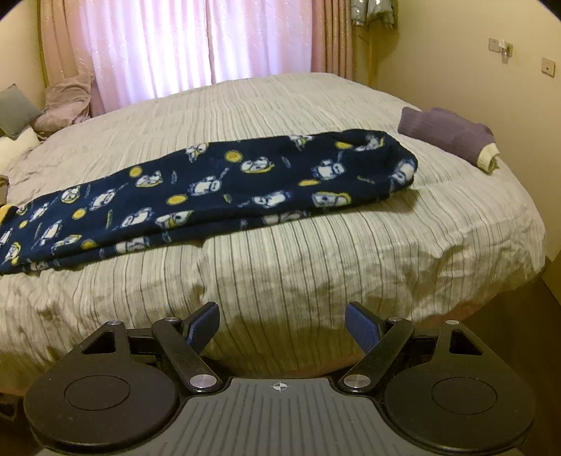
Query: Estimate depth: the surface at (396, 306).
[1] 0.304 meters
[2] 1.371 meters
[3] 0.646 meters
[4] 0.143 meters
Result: [1]
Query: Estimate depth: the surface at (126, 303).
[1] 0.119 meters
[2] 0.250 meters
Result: [2]
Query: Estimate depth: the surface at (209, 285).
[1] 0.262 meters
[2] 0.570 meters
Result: [1]
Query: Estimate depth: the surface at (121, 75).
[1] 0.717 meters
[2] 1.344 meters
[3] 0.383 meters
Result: [2]
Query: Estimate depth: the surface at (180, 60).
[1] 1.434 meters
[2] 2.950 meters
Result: [1]
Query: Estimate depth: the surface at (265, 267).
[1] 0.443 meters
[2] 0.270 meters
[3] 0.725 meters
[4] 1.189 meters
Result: [2]
